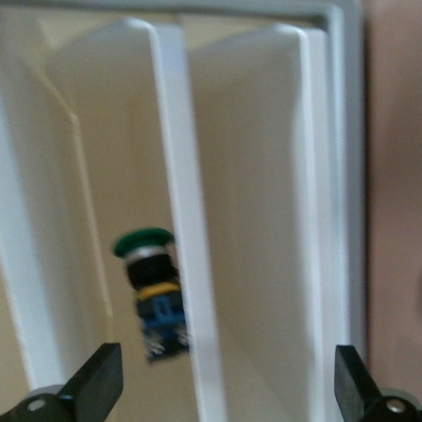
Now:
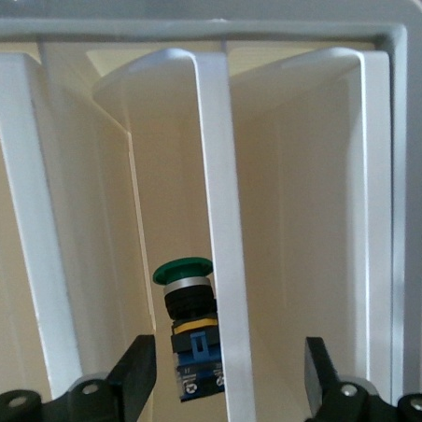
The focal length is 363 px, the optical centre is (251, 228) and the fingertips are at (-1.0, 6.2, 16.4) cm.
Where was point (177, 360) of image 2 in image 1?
[142, 323]
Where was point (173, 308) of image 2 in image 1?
[135, 277]
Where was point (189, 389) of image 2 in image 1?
[156, 351]
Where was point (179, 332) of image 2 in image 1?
[142, 298]
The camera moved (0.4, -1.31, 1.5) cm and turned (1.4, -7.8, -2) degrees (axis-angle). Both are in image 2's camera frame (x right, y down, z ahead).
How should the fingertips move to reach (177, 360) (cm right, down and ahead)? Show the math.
In image 1: (142, 323)
Lens distortion: small
Corrected for the turn = (142, 323) rotated by (-1.4, 7.8, 2) degrees = (190, 326)
Parallax in y = 326 - 360 = -34 px
Pixels from centre = 326 - 228 = 98 px
Depth = (focal length × move down - pixels from centre × move ahead) / parallax = (363 × (-1.31) - 98 × 1.5) / (-34) = (-475.53 - 147) / (-34) = -622.53 / (-34) = 18.3 cm
Right of the camera = (x - centre x) × depth / focal length = (177 - 251) × 18.3 / 363 = -3.7 cm
Down from the camera = (y - centre y) × depth / focal length = (360 - 228) × 18.3 / 363 = 6.7 cm
Offset = (right, down, depth) - fingertips = (-3.7, 6.7, 18.3) - (-1.0, 6.2, 16.4) = (-2.7, 0.5, 1.9) cm
Is that point where the fingertips would close? no
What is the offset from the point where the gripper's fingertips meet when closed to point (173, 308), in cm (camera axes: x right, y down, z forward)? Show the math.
In image 1: (135, 277)
Lens distortion: small
Corrected for the turn = (135, 277) rotated by (-1.4, 7.8, 2) degrees = (185, 281)
Parallax in y = 281 - 308 = -27 px
Pixels from centre = 281 - 228 = 53 px
Depth = (focal length × move down - pixels from centre × move ahead) / parallax = (363 × (-1.31) - 53 × 1.5) / (-27) = (-475.53 - 79.5) / (-27) = -555.03 / (-27) = 20.6 cm
Right of the camera = (x - centre x) × depth / focal length = (173 - 251) × 20.6 / 363 = -4.4 cm
Down from the camera = (y - centre y) × depth / focal length = (308 - 228) × 20.6 / 363 = 4.5 cm
Offset = (right, down, depth) - fingertips = (-4.4, 4.5, 20.6) - (-1.0, 6.2, 16.4) = (-3.4, -1.7, 4.2) cm
Is that point where the fingertips would close? no
